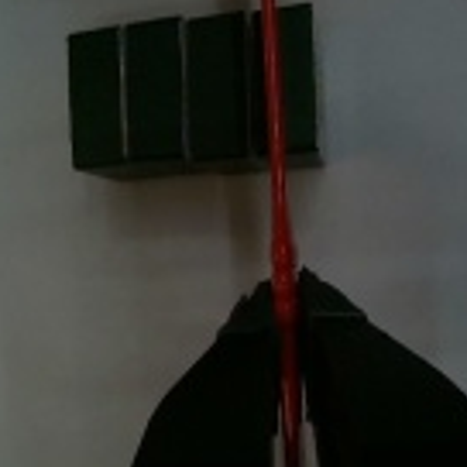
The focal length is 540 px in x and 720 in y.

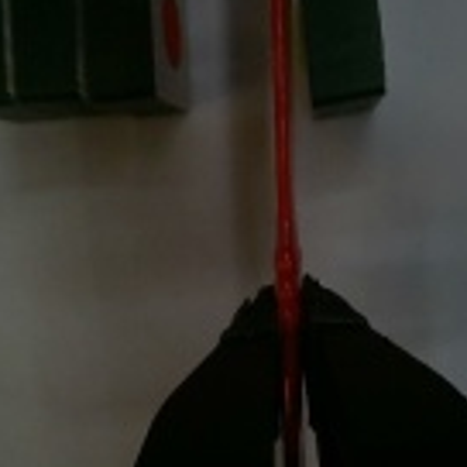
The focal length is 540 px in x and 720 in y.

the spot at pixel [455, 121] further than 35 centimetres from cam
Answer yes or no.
no
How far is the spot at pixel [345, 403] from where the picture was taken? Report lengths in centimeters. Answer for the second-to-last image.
around 8.4 centimetres
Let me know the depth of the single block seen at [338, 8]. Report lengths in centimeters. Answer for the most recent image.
around 14.8 centimetres
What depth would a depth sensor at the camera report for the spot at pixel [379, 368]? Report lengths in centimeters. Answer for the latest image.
around 9.1 centimetres
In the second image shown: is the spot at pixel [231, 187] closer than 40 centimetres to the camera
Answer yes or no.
yes
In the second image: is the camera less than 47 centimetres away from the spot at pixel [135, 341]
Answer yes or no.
yes
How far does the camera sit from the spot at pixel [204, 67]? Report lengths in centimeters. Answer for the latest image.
around 20.2 centimetres
